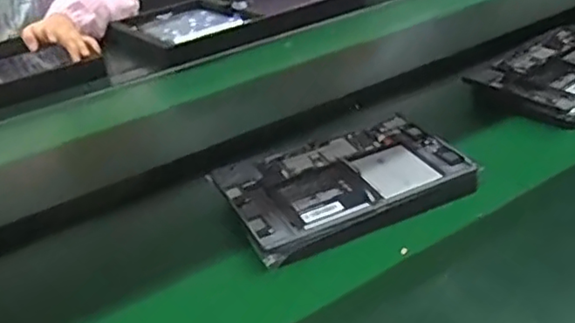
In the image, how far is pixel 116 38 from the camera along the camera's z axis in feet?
4.129

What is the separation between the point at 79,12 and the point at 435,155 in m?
0.810

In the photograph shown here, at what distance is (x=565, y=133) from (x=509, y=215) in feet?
0.718

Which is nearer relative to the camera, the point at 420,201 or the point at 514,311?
the point at 514,311

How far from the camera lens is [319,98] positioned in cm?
159.7

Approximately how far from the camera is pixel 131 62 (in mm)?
1263

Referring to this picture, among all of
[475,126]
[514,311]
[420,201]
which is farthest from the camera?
[475,126]

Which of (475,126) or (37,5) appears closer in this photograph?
(475,126)

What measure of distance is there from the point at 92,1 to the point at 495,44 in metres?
0.758

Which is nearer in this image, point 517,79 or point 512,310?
point 512,310

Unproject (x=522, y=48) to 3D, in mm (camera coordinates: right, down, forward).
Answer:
(368, -177, 939)

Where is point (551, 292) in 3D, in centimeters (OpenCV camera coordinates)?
(23.3, 11.5, 51.8)

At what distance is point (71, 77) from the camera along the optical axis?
108.7 centimetres

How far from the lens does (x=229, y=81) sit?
3.898 feet

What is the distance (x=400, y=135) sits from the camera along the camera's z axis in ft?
2.411

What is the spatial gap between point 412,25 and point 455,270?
0.960 m

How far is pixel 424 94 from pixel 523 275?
0.387 metres

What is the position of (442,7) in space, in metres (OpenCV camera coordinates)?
(0.360, -0.356, 1.407)

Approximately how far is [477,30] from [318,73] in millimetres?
407

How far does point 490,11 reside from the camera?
1405 millimetres

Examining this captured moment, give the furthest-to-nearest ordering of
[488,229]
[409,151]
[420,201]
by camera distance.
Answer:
[409,151] > [420,201] > [488,229]

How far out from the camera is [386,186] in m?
0.650

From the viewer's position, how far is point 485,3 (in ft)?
4.603
